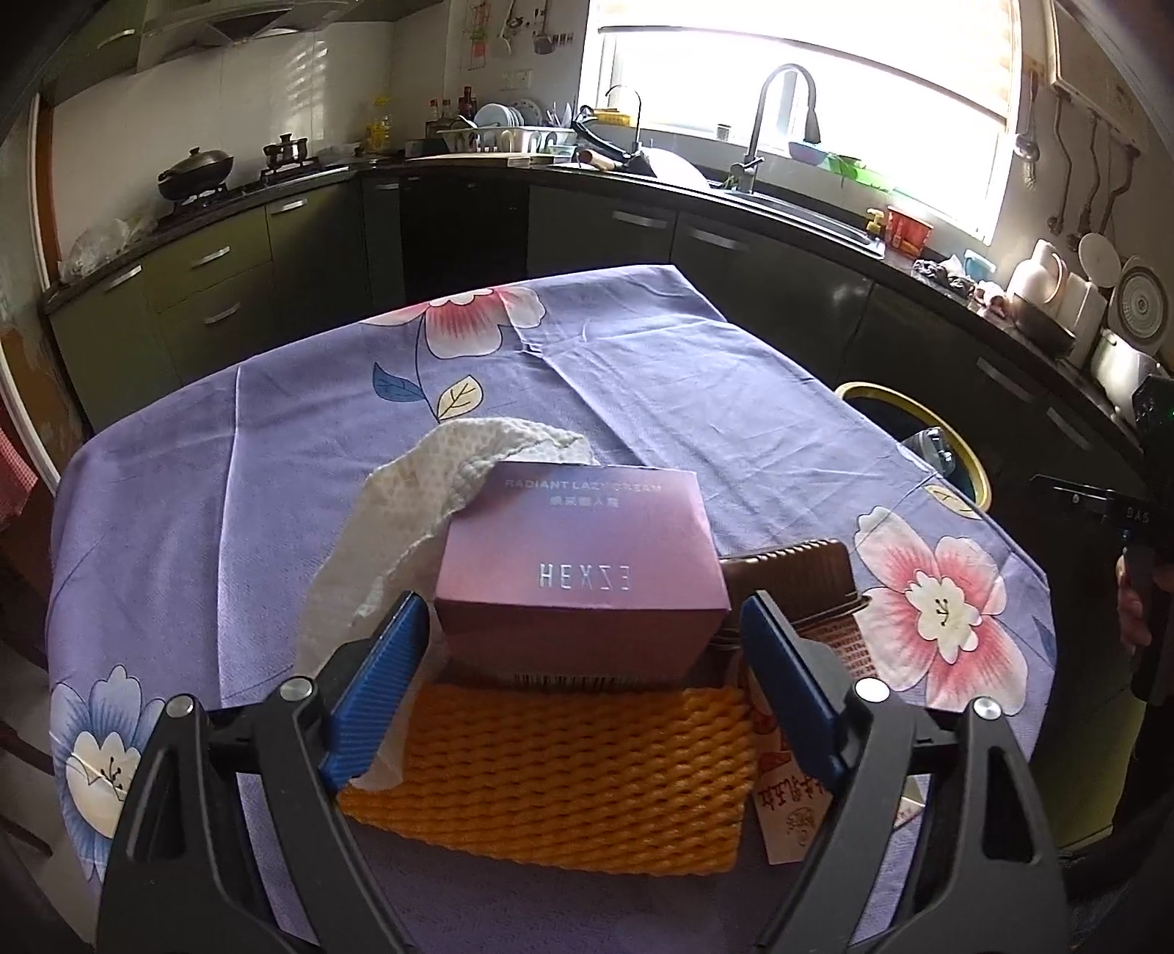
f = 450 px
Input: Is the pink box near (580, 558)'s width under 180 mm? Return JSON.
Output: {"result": true}
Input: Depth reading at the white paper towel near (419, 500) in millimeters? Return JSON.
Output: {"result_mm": 140}
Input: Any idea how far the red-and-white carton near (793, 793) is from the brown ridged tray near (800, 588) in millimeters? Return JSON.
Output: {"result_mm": 72}
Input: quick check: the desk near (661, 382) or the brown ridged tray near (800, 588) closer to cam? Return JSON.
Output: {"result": "brown ridged tray"}
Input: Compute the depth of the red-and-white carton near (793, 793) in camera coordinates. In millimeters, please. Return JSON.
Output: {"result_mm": 110}
